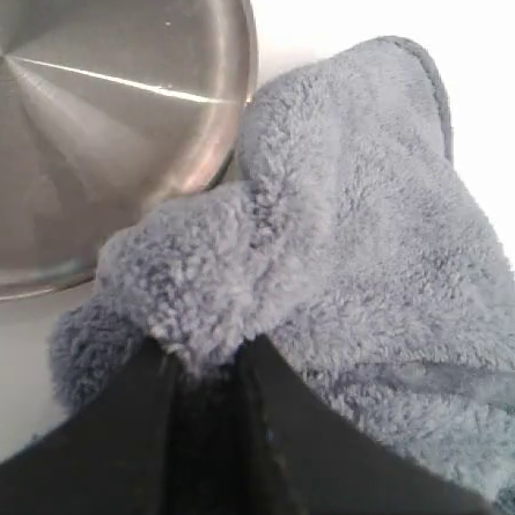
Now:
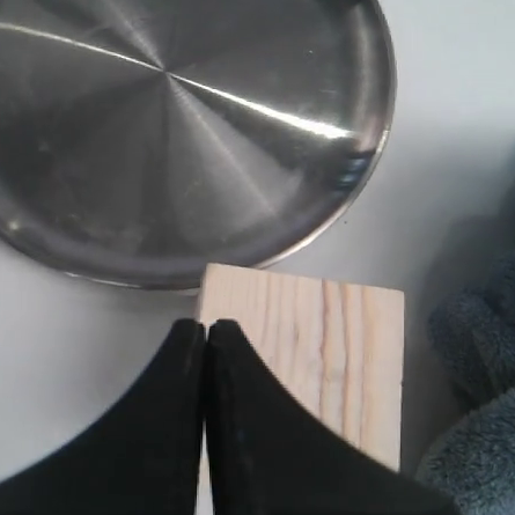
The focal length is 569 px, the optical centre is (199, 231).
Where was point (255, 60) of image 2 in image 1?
[108, 33]
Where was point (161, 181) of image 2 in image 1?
[3, 176]
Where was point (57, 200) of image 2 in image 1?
out of view
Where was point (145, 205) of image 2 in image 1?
out of view
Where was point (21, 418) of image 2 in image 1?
out of view
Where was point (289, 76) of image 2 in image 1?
[147, 49]
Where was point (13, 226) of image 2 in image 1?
out of view
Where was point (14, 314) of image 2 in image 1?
out of view
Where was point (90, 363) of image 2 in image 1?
out of view
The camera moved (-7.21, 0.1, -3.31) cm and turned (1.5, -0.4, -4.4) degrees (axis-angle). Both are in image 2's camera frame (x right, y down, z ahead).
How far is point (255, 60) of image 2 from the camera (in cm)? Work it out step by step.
Same point in image 1: (108, 33)
Lens distortion: small
Corrected for the turn = (108, 33) rotated by (-1.5, 0.4, 4.4) degrees = (128, 44)
Disparity in x = 128 - 255 = -127 px
Pixels from centre = 128 - 199 = -71 px
Depth = (focal length × move right - pixels from centre × move ahead) / disparity = (569 × (-7.21) - (-71) × (-3.31)) / (-127) = (-4102.49 - 235.01) / (-127) = -4337.5 / (-127) = 34.2 cm
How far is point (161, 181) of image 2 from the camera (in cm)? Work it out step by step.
Same point in image 1: (3, 176)
Lens distortion: small
Corrected for the turn = (3, 176) rotated by (-1.5, 0.4, 4.4) degrees = (12, 176)
Disparity in x = 12 - 161 = -149 px
Pixels from centre = 12 - 199 = -187 px
Depth = (focal length × move right - pixels from centre × move ahead) / disparity = (569 × (-7.21) - (-187) × (-3.31)) / (-149) = (-4102.49 - 618.97) / (-149) = -4721.46 / (-149) = 31.7 cm
